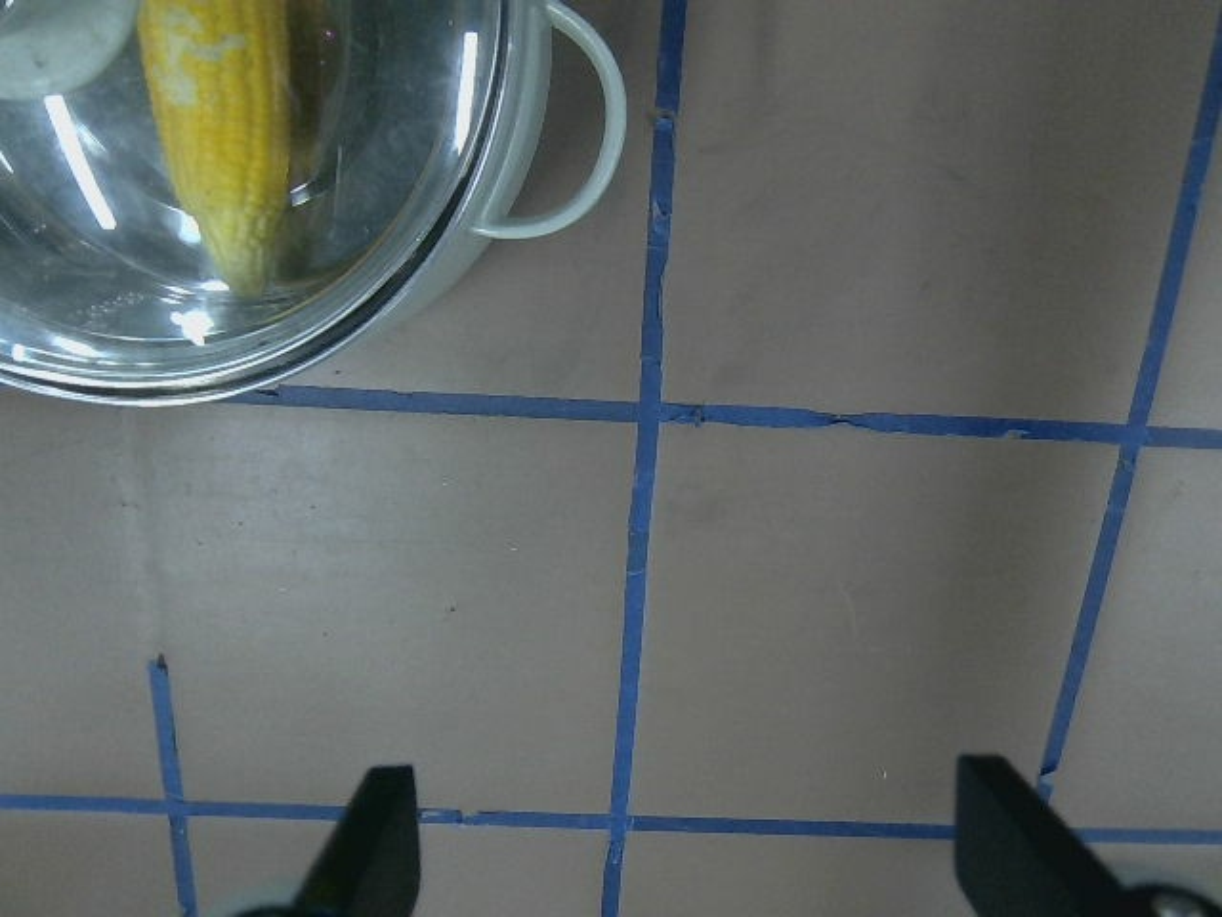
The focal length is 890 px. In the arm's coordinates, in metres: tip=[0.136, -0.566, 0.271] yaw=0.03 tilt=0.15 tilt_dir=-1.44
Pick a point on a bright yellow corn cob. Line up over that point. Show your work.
Bright yellow corn cob: pixel (214, 56)
Where the gripper would land: (630, 434)
Gap right in the picture ≈ -0.133 m
Gap up in the picture ≈ 0.153 m
Picture right, in the arm's axes = (cos(yaw), sin(yaw)) = (cos(0.03), sin(0.03)) = (1.000, 0.030)
Picture up, in the arm's axes = (-sin(yaw), cos(yaw)) = (-0.030, 1.000)
Move = gap right * picture right + gap up * picture up = -0.133 * (1.000, 0.030) + 0.153 * (-0.030, 1.000) = (-0.138, 0.149) m
Goal = tip + move = (0.136, -0.566) + (-0.138, 0.149) = (-0.002, -0.417) m
Distance to move = sqrt((-0.138)^2 + 0.149^2) = 0.203 m
Lined up to begin with (within 0.02 m)? 0.203 >= 0.02, so no
